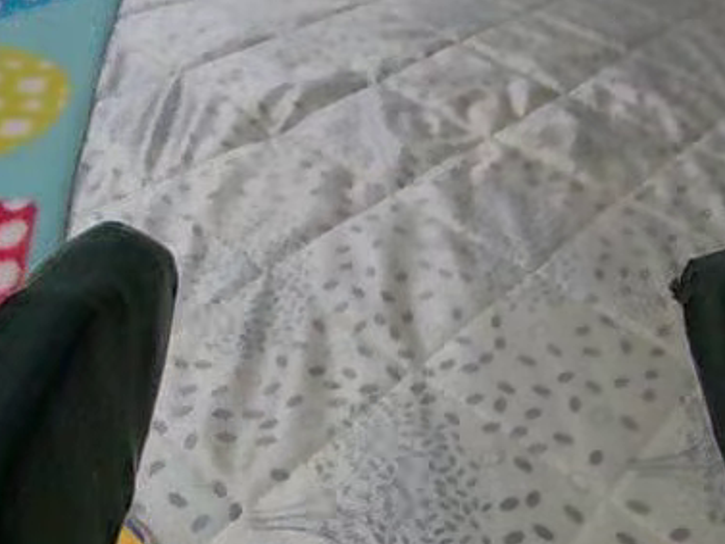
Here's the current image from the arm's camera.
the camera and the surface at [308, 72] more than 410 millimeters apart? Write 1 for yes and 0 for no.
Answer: 1
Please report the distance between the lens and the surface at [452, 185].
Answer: 46.7 centimeters
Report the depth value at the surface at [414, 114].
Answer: 52.4 centimeters
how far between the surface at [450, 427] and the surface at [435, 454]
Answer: 1.6 centimeters
